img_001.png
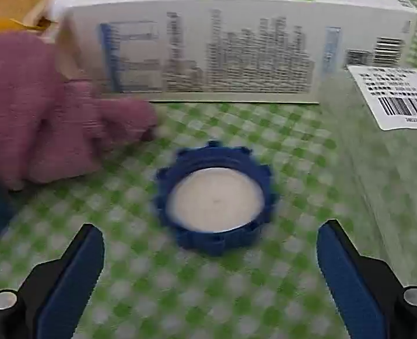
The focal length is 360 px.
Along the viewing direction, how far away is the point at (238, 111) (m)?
0.215 metres

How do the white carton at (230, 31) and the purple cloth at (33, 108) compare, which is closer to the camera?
the purple cloth

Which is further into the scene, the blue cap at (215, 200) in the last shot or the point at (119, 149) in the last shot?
the point at (119, 149) in the last shot

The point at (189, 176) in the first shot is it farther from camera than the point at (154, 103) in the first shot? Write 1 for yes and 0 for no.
0

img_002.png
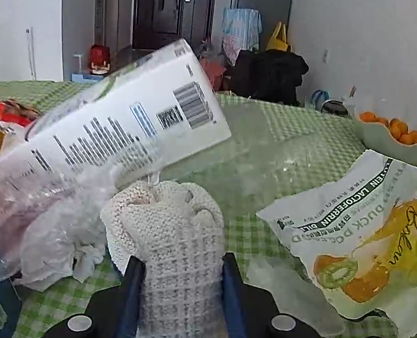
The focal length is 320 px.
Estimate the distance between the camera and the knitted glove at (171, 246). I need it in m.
0.109 metres

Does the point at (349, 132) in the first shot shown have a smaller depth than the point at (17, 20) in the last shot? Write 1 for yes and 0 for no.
1

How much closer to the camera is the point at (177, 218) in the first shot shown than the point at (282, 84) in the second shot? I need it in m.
1.556 metres

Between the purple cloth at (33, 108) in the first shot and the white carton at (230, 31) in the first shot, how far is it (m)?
0.109 metres

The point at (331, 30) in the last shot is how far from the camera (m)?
1.638 metres

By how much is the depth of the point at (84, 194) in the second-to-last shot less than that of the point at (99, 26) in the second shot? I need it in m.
3.164 metres

